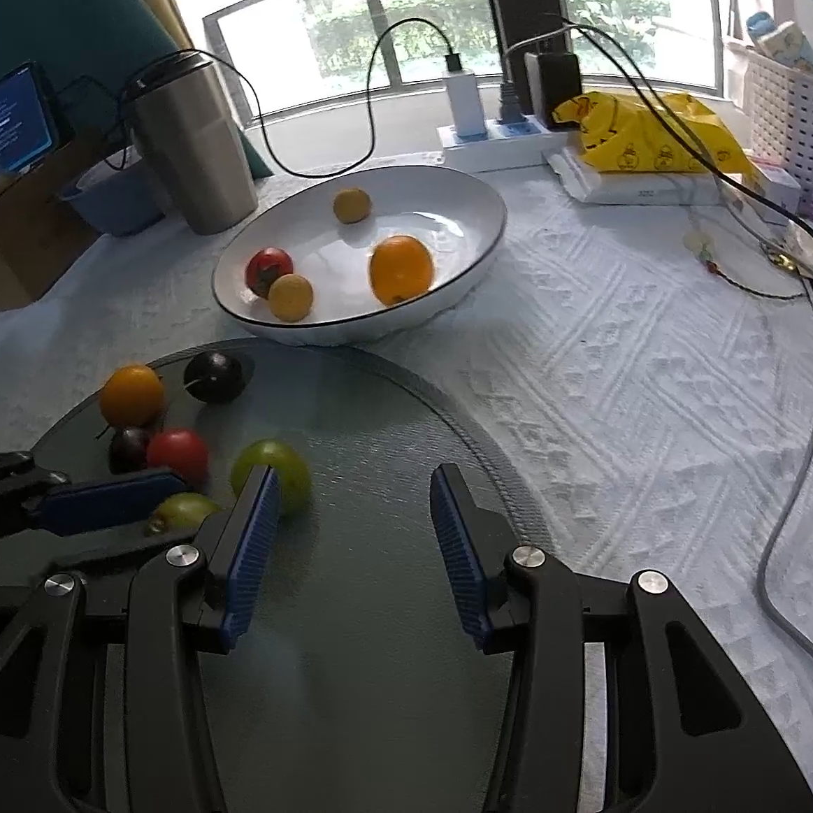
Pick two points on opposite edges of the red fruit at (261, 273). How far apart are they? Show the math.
Actual size ≈ 2.9 cm
Opposite edges: (248, 287), (285, 252)
Size in pixels = sqrt((285 - 248)^2 + (287 - 252)^2) = 51 px
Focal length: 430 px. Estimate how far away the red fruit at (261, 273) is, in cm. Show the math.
Depth = focal length * actual size / size in pixels = 430 * 2.9 / 51 = 24.5 cm
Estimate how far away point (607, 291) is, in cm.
19.1
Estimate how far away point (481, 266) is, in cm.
18.9
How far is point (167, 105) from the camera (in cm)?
27.8
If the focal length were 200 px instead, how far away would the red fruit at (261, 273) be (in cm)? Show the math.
Depth = focal length * actual size / size in pixels = 200 * 2.9 / 51 = 11.4 cm
